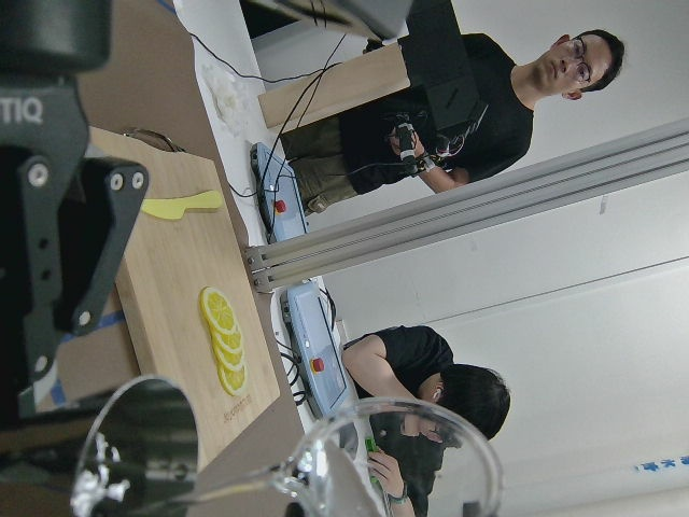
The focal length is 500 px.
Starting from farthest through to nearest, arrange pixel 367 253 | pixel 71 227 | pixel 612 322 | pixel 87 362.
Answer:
1. pixel 612 322
2. pixel 367 253
3. pixel 87 362
4. pixel 71 227

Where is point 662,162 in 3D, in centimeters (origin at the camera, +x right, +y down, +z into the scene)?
(38.1, -11.4, 59.7)

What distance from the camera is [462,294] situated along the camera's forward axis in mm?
2575

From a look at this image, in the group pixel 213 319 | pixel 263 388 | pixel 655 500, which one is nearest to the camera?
pixel 213 319

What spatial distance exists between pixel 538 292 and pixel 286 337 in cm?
181.2

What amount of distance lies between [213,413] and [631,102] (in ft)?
8.356

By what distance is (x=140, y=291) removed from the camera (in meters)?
0.446

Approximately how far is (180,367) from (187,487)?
13.29 inches

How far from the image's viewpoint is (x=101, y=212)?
0.158 meters

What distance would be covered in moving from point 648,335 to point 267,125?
213.7 cm

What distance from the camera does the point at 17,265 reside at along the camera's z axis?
0.124m

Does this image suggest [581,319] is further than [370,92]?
Yes

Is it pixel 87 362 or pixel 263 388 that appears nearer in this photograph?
pixel 87 362

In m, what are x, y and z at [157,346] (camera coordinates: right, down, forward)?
(-0.169, 0.080, 0.447)

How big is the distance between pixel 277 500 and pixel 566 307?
87.40 inches

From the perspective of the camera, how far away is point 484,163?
1.714 metres

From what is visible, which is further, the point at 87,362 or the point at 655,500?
the point at 655,500

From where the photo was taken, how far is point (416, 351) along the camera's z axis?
4.785 ft

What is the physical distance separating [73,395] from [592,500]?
2.519m

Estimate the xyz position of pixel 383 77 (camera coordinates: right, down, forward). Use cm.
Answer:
(9.7, -46.0, 127.5)

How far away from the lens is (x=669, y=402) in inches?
96.02

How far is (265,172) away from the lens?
113.4 cm

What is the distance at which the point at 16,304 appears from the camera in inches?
5.05
